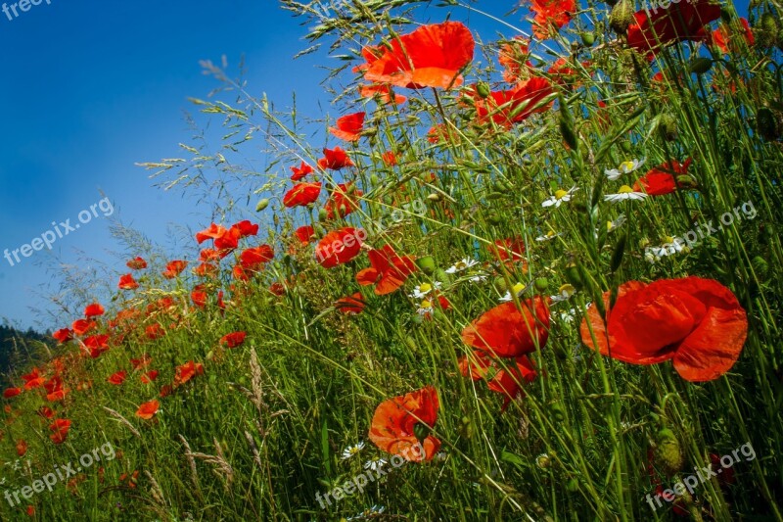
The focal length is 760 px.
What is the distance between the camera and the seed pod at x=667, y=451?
350 mm
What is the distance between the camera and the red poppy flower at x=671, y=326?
340 mm
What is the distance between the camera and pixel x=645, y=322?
341 mm
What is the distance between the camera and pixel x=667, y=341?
344 mm
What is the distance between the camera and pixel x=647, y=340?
344 mm
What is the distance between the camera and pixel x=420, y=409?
481 mm
